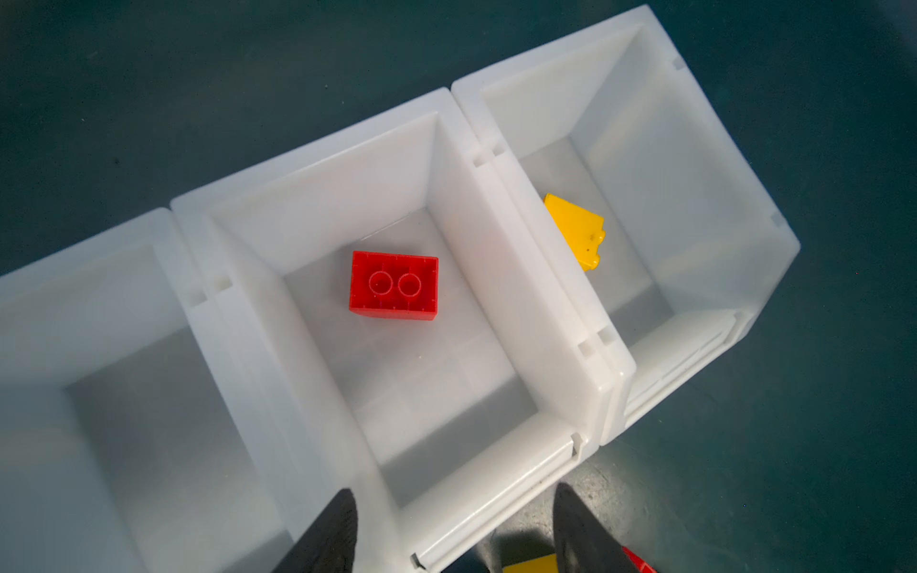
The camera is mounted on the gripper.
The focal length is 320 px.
Question: How far is the red lego at (x=393, y=281) laterally from where the fingertips are? Use inches.
Answer: left: 1.2 in

Question: How far does the hand need to go straight ahead to be even with the red lego at (x=393, y=281)? Use inches.
Answer: about 4.0 in

